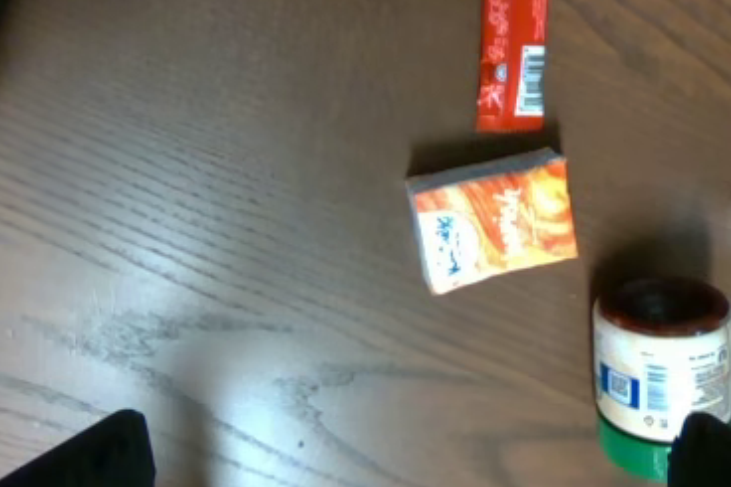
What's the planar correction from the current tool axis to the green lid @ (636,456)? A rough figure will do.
0.12 metres right, 0.17 metres down

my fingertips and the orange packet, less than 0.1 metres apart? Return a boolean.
false

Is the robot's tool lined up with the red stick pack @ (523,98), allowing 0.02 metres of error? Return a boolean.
false

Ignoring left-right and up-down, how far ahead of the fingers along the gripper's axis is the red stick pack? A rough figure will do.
0.23 metres

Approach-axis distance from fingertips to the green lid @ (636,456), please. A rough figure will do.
0.17 metres

